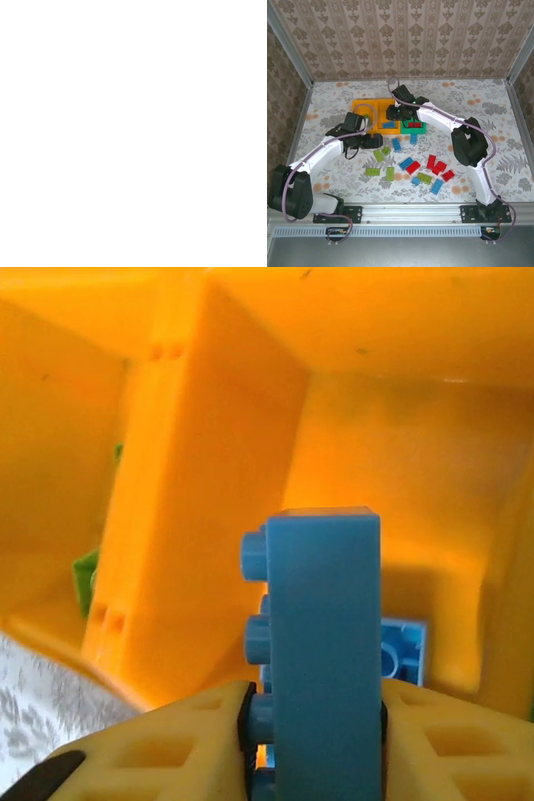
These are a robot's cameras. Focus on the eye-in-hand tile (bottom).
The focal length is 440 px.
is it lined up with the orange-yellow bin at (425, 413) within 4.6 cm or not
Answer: no
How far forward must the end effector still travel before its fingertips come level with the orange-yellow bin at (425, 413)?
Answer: About 11 cm, forward only.
